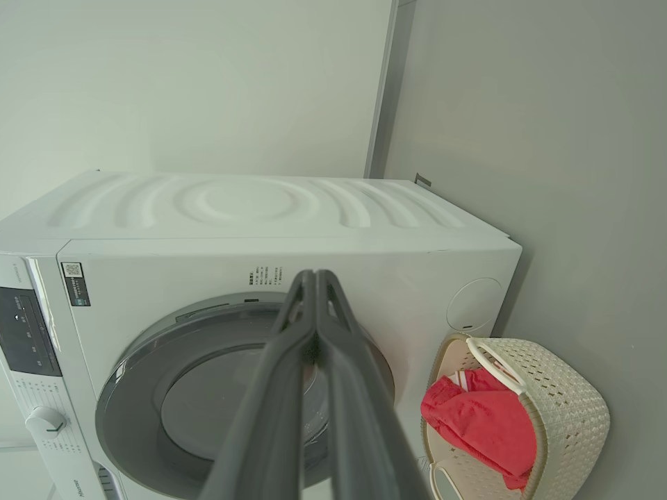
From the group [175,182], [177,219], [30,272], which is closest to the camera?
[30,272]

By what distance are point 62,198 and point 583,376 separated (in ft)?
2.98

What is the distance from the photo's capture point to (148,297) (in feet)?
1.50

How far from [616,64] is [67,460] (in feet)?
3.53

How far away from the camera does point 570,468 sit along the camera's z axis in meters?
0.39

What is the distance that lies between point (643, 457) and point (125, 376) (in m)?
0.68

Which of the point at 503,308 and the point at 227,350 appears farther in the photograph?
the point at 503,308

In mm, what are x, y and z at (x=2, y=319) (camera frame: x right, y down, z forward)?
(-482, 99, 435)

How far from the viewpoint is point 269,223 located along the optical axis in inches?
22.40

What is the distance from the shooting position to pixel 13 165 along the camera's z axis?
2.871 ft

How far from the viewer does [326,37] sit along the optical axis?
93.3 centimetres

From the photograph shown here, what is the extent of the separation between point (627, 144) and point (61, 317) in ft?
2.60

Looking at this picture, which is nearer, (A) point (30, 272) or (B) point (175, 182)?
(A) point (30, 272)

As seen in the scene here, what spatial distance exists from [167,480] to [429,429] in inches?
18.91

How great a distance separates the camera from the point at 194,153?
99.3 cm

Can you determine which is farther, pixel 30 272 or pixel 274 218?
pixel 274 218

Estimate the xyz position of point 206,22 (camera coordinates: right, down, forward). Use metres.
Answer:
(-0.327, -0.583, 0.874)

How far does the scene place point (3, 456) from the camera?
3.596 feet

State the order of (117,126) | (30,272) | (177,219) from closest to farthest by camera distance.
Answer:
(30,272), (177,219), (117,126)

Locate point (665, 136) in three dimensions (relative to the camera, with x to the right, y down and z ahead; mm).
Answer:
(390, -133, 422)

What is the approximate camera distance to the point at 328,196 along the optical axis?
27.92 inches

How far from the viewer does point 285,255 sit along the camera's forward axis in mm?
469

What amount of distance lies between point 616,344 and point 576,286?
0.322ft
